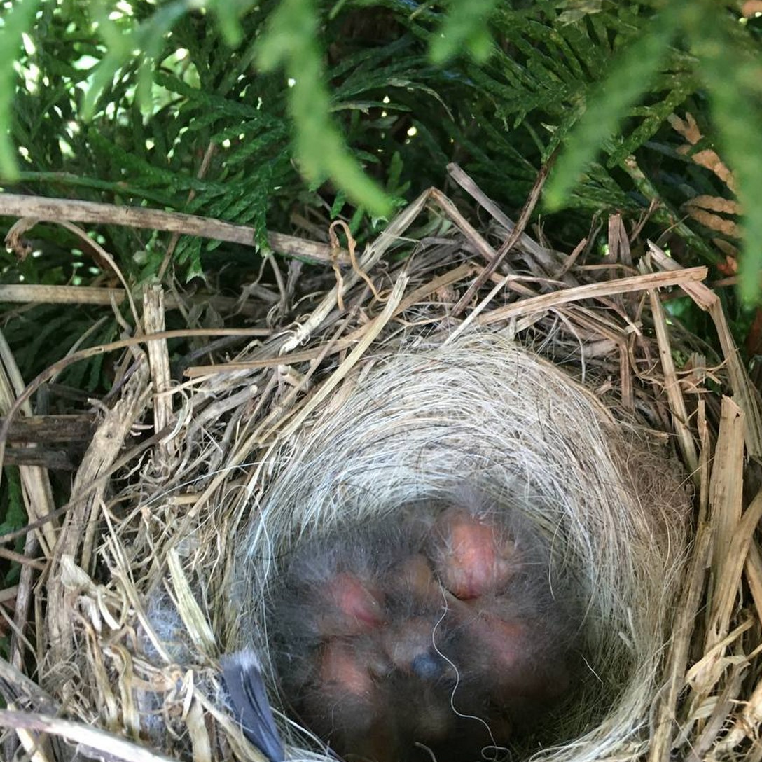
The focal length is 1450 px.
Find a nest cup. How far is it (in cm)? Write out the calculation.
Position in the image: (519, 470)
Edges: (358, 377), (644, 713)
Size in pixels = sqrt((644 - 358)^2 + (713 - 377)^2) = 441 px
True size: about 6.0 cm
Distance = focal length * true size / size in pixels = 1450 * 6.0 / 441 = 19.7 cm
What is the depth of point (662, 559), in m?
0.184
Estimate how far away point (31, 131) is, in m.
0.180
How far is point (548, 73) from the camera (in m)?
0.171
